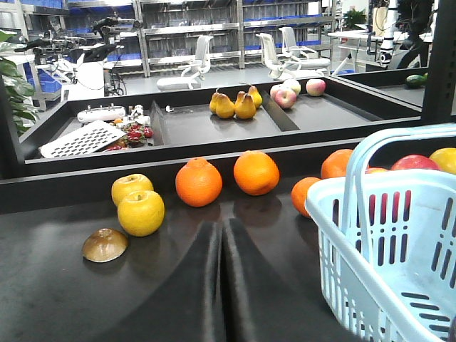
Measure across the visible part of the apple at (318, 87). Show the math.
Real size ~ 7.8 cm
Endpoints: (306, 87), (325, 87)
Size in pixels = 325 - 306 = 19 px
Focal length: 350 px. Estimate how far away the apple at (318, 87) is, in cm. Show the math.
Distance = focal length * real size / size in pixels = 350 * 7.8 / 19 = 143.7 cm
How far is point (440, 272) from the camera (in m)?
0.456
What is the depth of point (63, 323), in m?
0.450
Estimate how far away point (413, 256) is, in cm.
48.4
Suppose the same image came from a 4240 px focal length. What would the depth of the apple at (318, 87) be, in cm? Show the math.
Distance = focal length * real size / size in pixels = 4240 * 7.8 / 19 = 1740.6 cm
